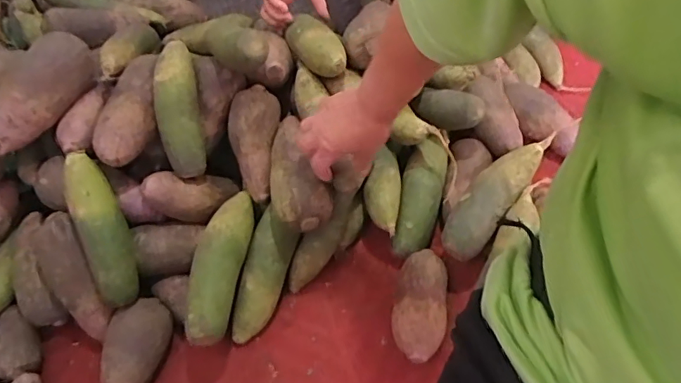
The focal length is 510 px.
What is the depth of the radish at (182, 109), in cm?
65.6
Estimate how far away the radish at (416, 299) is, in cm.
64.4
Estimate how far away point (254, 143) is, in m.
0.664
